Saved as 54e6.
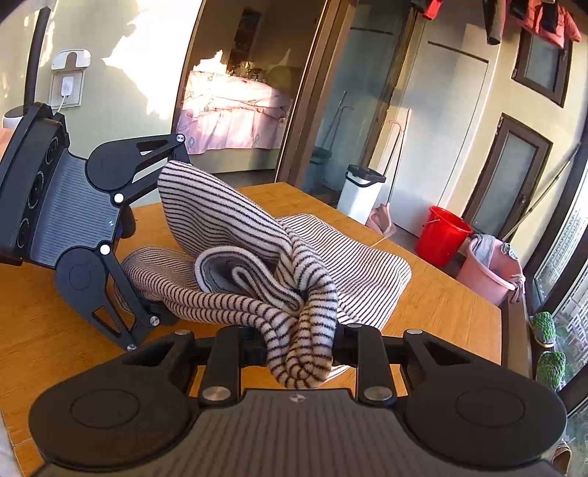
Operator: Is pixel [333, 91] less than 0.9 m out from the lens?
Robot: no
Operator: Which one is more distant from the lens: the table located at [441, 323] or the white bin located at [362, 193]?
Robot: white bin
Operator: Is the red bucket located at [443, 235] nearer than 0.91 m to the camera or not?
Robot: no
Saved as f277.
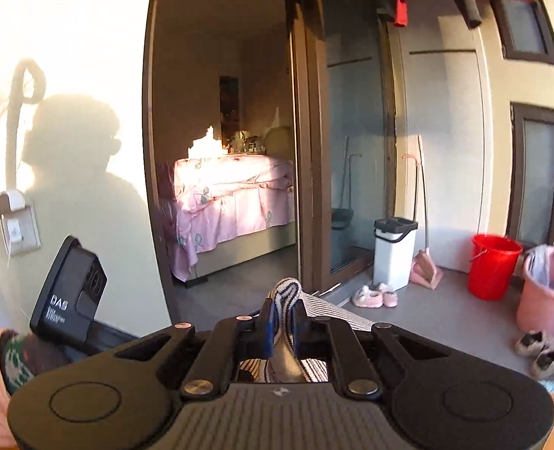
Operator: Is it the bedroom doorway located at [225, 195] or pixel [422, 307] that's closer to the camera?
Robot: pixel [422, 307]
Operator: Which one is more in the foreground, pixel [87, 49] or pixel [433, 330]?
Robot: pixel [87, 49]
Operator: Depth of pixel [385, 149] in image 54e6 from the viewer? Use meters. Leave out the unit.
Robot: 1.82
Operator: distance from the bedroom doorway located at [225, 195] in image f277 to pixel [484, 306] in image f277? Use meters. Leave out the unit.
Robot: 1.55
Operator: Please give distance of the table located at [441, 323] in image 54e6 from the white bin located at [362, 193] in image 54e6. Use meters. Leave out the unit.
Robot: 1.35
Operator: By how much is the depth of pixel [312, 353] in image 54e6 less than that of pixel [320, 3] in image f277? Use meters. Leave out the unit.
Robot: 0.94
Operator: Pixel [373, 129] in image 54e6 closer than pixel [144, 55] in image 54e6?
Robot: no
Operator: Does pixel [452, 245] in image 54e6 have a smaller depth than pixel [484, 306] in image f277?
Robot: no
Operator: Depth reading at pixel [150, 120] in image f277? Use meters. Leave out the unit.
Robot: 0.66
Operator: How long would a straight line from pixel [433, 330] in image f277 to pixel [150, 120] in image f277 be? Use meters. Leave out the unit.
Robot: 1.34
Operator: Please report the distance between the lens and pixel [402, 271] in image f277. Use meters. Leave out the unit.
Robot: 1.42
